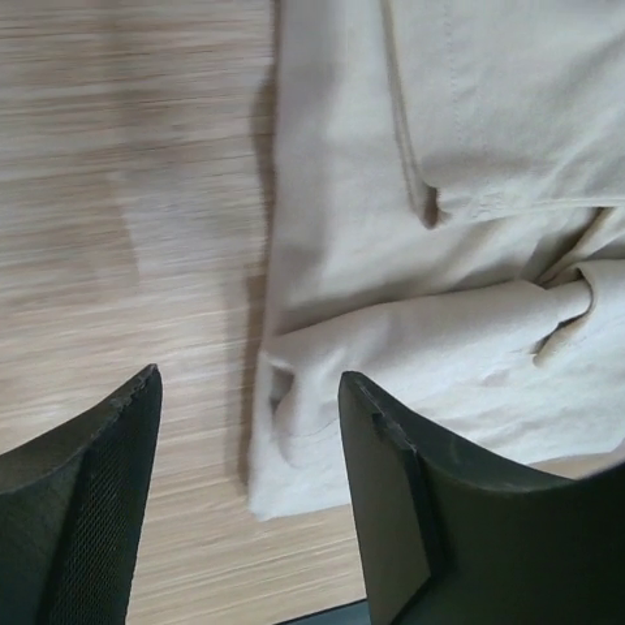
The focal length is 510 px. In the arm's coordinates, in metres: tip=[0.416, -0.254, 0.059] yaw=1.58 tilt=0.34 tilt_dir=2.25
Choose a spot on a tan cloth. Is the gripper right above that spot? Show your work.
Tan cloth: pixel (363, 240)
Spot straight below the gripper: (223, 294)
Offset right in the picture ≈ 0.048 m
Offset up in the picture ≈ 0.019 m
Picture right, in the arm's axes = (cos(yaw), sin(yaw)) = (cos(1.58), sin(1.58)) = (-0.009, 1.000)
Picture up, in the arm's axes = (-sin(yaw), cos(yaw)) = (-1.000, -0.009)
Move = offset right × picture right + offset up × picture up = 0.048 × (-0.009, 1.000) + 0.019 × (-1.000, -0.009) = (-0.019, 0.048) m
New position = tip + move = (0.416, -0.254) + (-0.019, 0.048) = (0.397, -0.206) m
Distance to move = √((-0.019)² + 0.048²) = 0.052 m
Lined up (within 0.02 m)? 0.052 ≥ 0.02, so no
